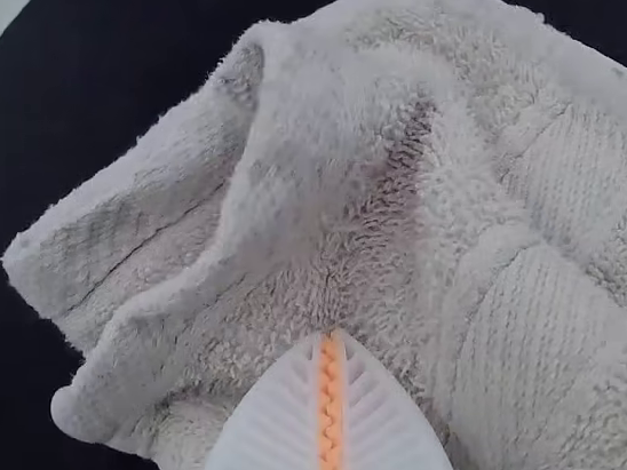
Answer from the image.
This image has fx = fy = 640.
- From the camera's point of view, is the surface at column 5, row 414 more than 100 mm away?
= Yes.
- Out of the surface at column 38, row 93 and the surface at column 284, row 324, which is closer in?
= surface at column 284, row 324
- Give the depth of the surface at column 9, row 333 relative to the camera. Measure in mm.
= 225
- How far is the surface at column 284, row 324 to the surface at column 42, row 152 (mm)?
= 195
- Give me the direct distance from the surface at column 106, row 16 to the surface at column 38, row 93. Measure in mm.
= 59
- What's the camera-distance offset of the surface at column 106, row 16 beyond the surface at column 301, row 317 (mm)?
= 178
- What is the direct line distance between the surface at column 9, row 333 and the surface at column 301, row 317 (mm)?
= 148
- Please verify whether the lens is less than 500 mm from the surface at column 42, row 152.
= Yes.
